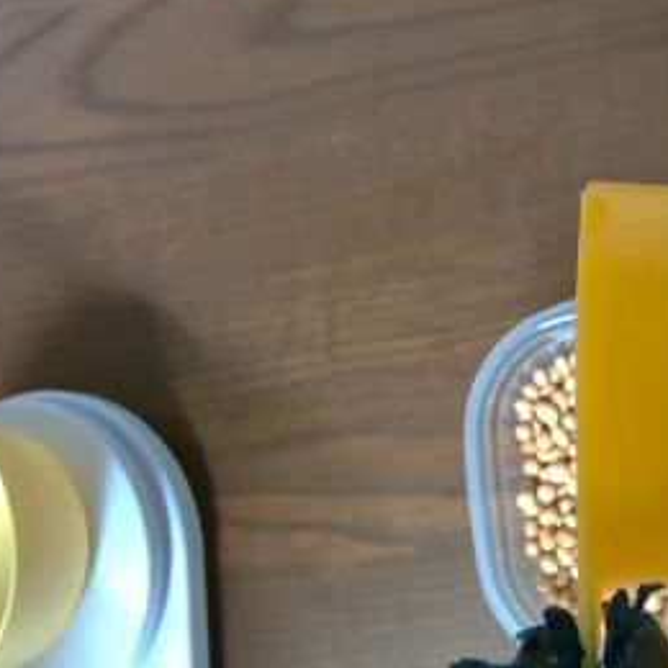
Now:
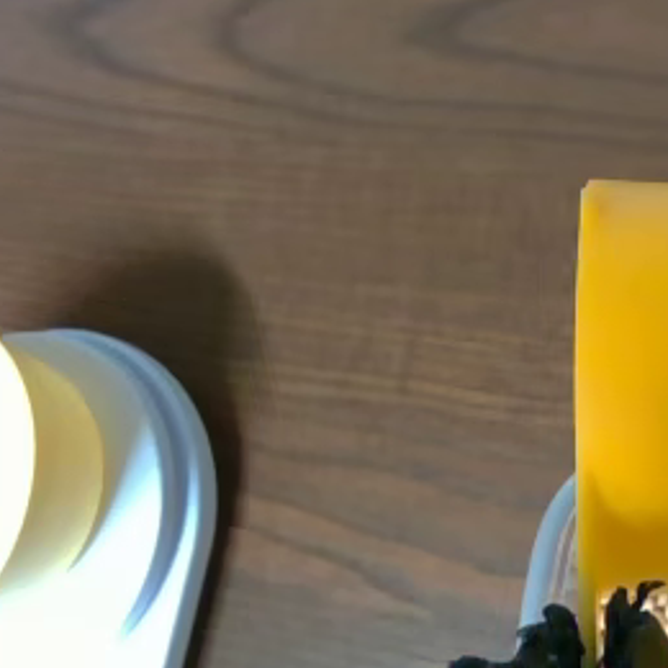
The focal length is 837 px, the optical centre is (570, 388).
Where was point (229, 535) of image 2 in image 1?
[217, 536]
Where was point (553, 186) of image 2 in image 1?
[415, 135]
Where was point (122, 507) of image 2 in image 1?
[109, 539]
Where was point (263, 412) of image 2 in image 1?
[216, 417]
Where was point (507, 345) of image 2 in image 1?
[414, 290]
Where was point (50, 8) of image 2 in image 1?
out of view
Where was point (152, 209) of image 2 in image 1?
[63, 267]
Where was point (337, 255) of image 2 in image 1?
[241, 257]
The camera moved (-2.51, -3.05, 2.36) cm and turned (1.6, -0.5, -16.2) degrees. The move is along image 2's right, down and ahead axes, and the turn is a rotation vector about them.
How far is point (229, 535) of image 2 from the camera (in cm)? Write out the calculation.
Match in image 1: (217, 536)
Lens distortion: small
With the camera's turn undone = (217, 536) rotated by (-1.6, 0.5, 16.2) degrees = (194, 456)
Disparity in y = 456 − 535 = -79 px
Pixels from centre = 456 − 388 = 68 px
Depth = (focal length × move down − pixels from centre × move ahead) ÷ disparity = (837 × (-3.05) − 68 × 2.36) ÷ (-79) = (-2552.85 − 160.48) ÷ (-79) = -2713.33 ÷ (-79) = 34.3 cm
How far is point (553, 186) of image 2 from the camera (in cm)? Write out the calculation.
Match in image 1: (415, 135)
Lens distortion: small
With the camera's turn undone = (415, 135) rotated by (-1.6, 0.5, 16.2) degrees = (496, 129)
Disparity in x = 496 − 553 = -57 px
Pixels from centre = 496 − 570 = -74 px
Depth = (focal length × move right − pixels from centre × move ahead) ÷ disparity = (837 × (-2.51) − (-74) × 2.36) ÷ (-57) = (-2100.87 − (-174.64)) ÷ (-57) = -1926.23 ÷ (-57) = 33.8 cm
